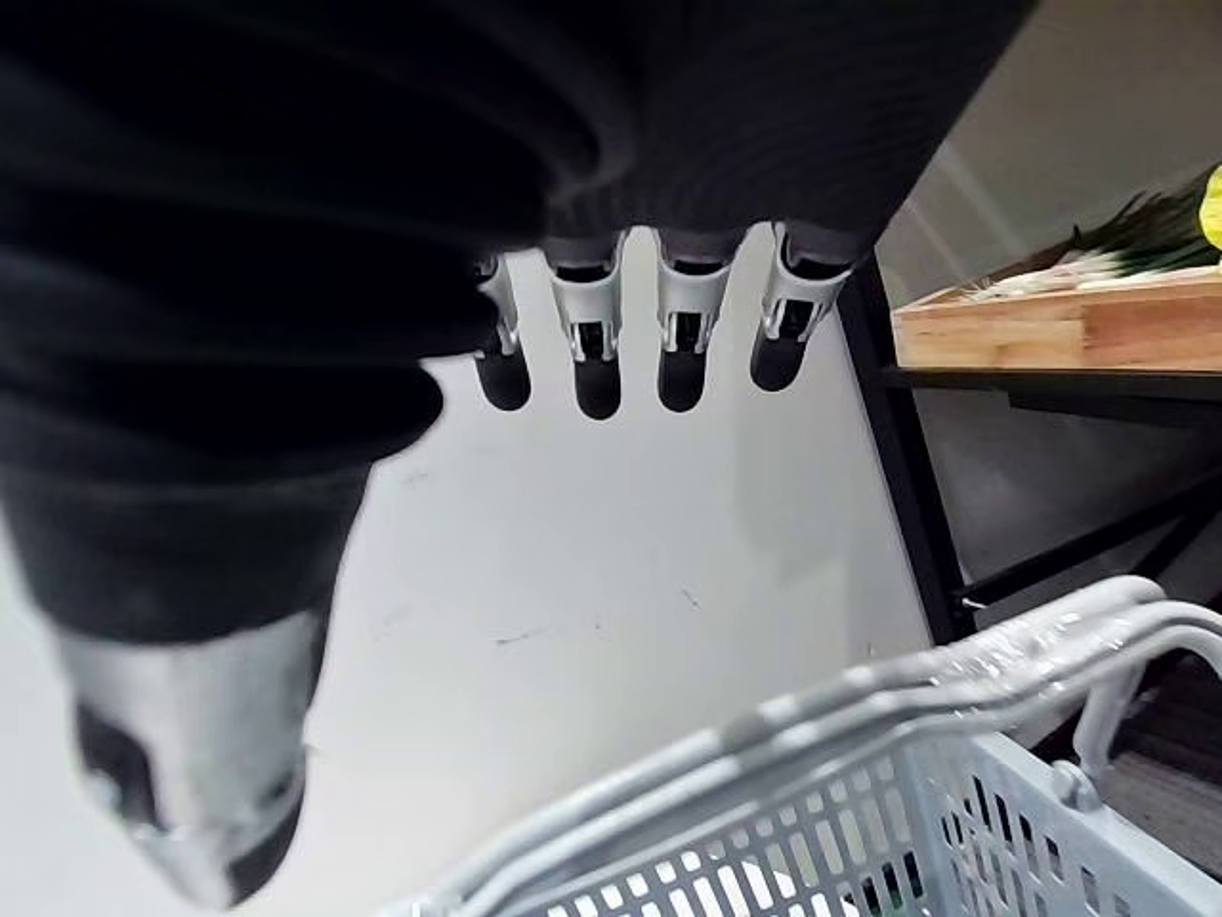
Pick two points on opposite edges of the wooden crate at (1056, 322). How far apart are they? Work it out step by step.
Real size ≈ 5.8 cm
Endpoints: (1056, 293), (1056, 367)
Size in the image = 367 − 293 = 74 px
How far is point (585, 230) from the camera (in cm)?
7.7
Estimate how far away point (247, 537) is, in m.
0.061
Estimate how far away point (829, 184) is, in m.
0.071
